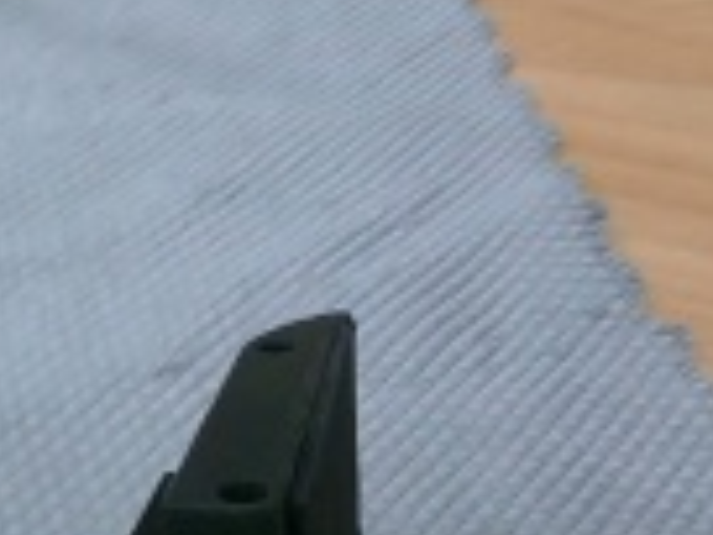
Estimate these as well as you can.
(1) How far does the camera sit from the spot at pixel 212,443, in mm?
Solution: That's 81 mm.
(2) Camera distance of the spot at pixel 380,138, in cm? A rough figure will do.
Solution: The depth is 21 cm.
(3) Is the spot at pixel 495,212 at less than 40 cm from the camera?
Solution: yes
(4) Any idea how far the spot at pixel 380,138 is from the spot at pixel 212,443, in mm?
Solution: About 136 mm, straight-line.
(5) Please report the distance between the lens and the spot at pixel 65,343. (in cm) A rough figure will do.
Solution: About 18 cm.
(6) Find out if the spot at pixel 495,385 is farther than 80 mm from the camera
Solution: yes
